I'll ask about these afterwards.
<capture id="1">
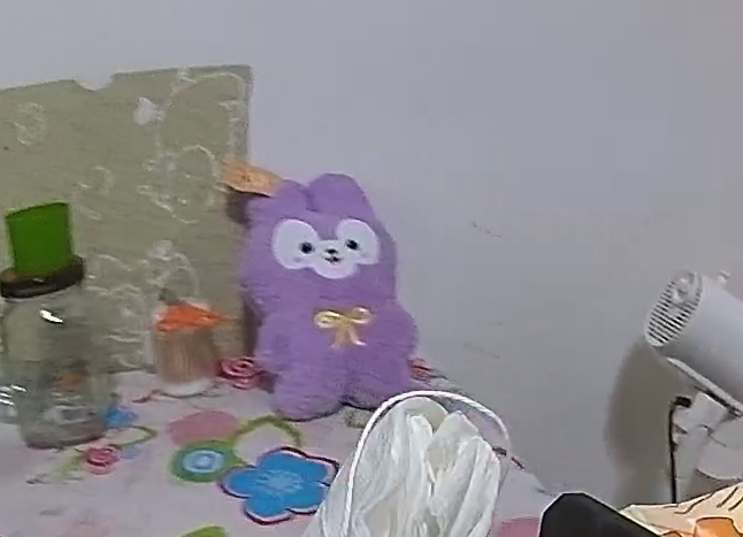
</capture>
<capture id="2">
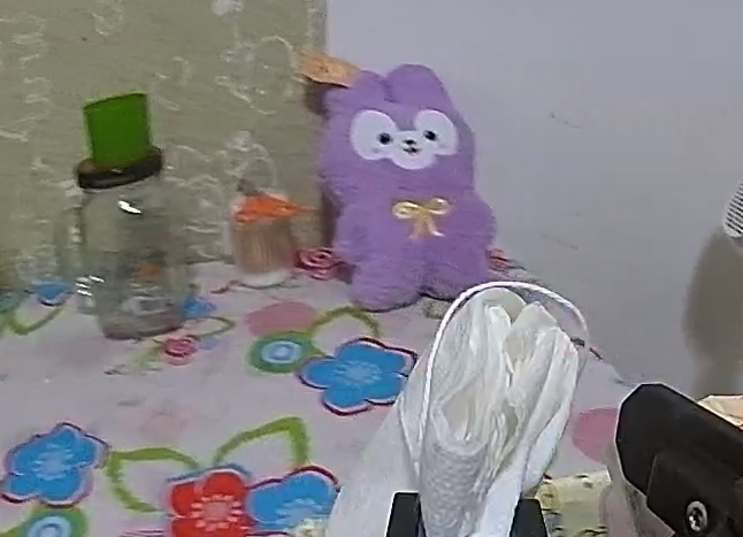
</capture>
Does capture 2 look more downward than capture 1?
Yes.
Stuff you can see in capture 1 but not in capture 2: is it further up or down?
Up.
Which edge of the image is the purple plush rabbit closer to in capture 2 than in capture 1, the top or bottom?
Top.
